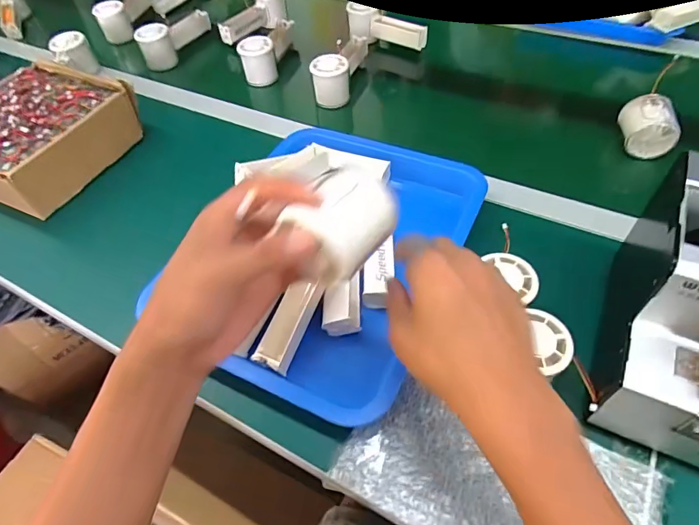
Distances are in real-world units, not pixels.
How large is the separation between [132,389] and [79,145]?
44.3 centimetres

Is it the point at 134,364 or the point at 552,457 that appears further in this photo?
the point at 134,364

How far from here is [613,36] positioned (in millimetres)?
783

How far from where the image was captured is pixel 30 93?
0.614 metres

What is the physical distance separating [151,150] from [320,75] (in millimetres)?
280

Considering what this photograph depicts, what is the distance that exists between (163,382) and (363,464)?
0.171 meters

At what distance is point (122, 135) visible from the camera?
629 millimetres

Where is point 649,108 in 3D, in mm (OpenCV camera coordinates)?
(372, -191, 551)

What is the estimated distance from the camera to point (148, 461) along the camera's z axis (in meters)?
0.284

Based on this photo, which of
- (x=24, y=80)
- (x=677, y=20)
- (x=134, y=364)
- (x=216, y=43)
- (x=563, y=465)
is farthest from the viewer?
(x=216, y=43)

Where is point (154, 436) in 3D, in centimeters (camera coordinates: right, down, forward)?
(-12.4, 11.1, 28.3)

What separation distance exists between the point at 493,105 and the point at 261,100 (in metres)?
0.652

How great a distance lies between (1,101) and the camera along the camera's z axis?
0.603 m

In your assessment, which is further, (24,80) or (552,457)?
(24,80)

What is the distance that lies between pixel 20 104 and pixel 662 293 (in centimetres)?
75.2

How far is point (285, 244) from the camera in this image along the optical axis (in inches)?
9.95

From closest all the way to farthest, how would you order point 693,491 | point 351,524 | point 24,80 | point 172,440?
point 172,440 → point 693,491 → point 351,524 → point 24,80

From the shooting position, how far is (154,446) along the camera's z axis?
0.285 m

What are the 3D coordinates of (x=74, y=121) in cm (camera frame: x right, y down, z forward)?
(-35.3, -18.1, 57.0)

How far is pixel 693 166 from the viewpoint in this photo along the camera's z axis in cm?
37.6

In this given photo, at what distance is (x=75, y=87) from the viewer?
62.2 cm

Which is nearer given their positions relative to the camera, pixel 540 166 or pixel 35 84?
pixel 35 84

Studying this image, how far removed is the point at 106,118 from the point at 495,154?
0.911m
